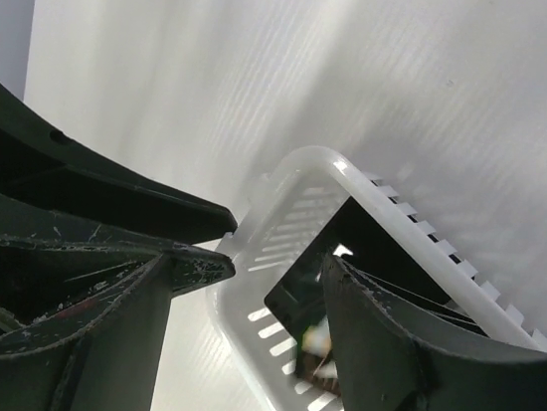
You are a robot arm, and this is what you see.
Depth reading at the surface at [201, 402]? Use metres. 0.276
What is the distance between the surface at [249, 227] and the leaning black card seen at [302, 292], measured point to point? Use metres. 0.039
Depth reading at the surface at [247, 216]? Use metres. 0.163
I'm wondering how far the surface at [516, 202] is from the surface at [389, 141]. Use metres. 0.051
